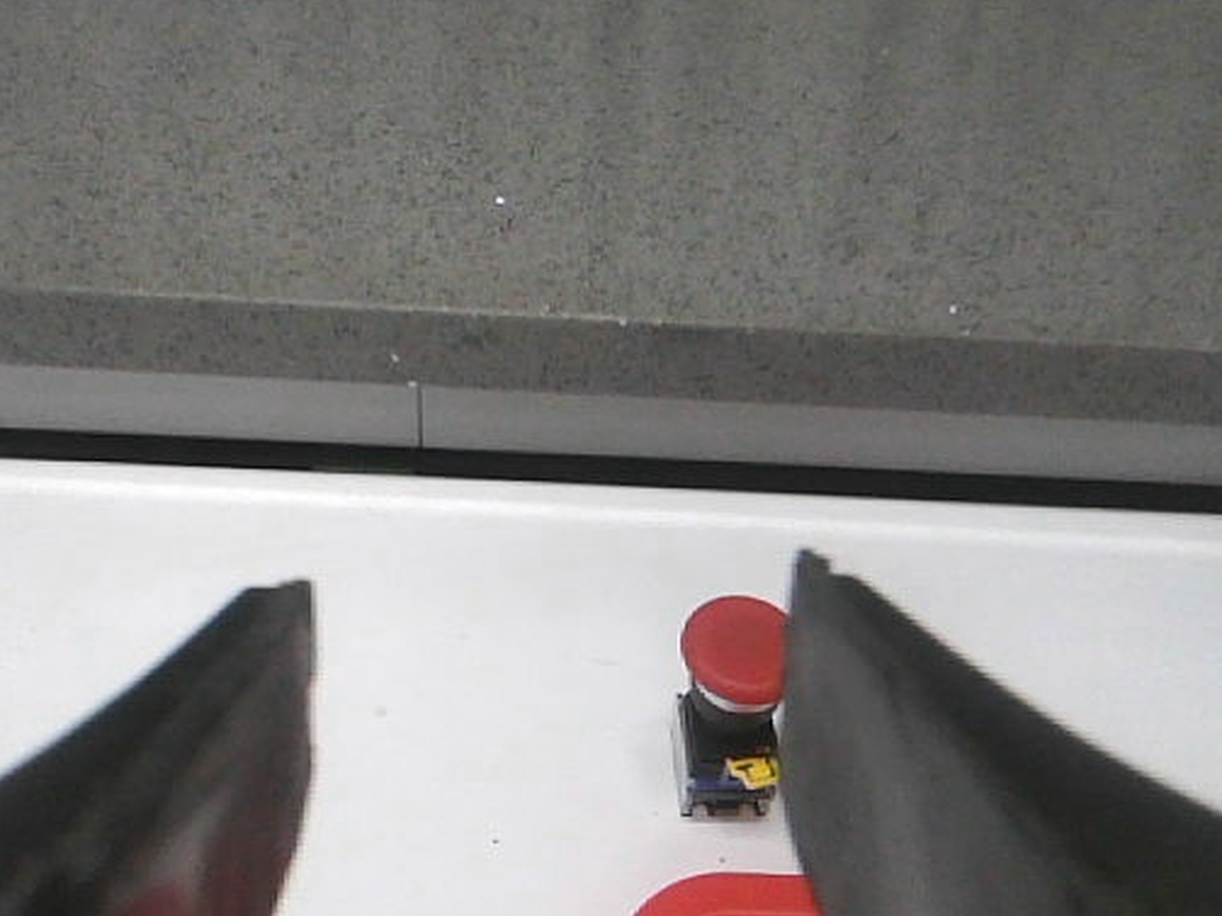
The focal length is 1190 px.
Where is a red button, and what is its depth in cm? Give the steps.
Location: (732, 637)
Edges: (730, 700), (735, 595)
Apparent span = √((735 - 730)² + (700 - 595)²) = 105 px
Actual span ≈ 3.5 cm
Distance = focal length · actual span / apparent span = 1190 · 3.5 / 105 = 39.7 cm
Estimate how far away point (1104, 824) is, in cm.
7.3
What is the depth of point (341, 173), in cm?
52.5
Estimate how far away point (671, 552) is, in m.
0.494
